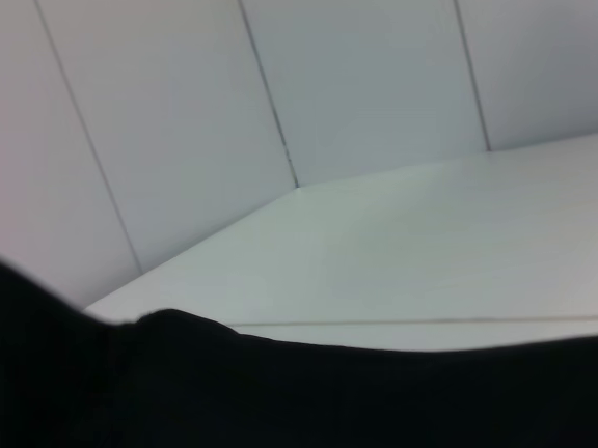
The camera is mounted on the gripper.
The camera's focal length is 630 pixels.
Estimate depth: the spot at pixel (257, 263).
0.821 meters
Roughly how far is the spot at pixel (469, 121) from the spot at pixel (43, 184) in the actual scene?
0.653 meters
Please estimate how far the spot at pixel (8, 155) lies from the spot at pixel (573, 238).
0.710 meters
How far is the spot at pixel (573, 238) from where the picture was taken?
0.556 meters
